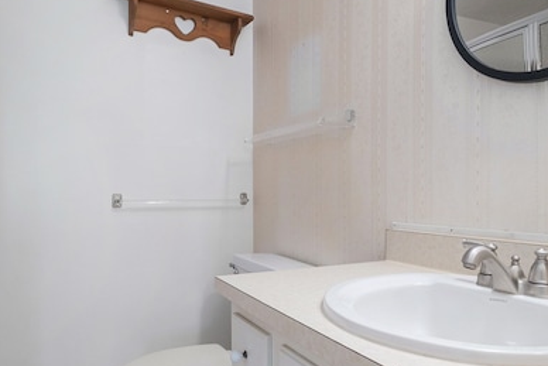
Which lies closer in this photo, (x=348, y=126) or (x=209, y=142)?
(x=348, y=126)

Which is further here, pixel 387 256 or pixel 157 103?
pixel 157 103

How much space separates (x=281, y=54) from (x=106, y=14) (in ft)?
2.60

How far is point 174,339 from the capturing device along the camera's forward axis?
1948 millimetres

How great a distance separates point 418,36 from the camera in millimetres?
1188

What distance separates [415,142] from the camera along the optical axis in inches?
46.9

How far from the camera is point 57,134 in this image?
1.75 m

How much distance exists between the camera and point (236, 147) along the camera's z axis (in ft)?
6.99

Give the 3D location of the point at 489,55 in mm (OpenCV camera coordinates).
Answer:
(538, -316, 974)

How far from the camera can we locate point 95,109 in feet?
5.97

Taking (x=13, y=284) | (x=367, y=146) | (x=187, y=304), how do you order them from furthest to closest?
(x=187, y=304)
(x=13, y=284)
(x=367, y=146)

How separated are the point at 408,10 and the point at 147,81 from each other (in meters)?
1.22

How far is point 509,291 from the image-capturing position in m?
0.75

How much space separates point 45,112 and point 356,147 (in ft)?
4.20

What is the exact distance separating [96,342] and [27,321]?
0.93ft

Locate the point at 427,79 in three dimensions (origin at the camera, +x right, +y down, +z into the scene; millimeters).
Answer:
(451, -301, 1156)

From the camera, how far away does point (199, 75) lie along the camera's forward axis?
6.73ft

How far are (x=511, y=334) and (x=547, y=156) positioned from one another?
15.8 inches

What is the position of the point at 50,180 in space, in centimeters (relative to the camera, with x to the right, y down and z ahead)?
(-92, -1, 173)

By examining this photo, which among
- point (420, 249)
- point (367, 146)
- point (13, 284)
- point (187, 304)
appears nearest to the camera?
point (420, 249)

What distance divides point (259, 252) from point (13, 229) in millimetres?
1059

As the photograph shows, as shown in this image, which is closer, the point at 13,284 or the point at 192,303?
the point at 13,284

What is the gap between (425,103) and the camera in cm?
116
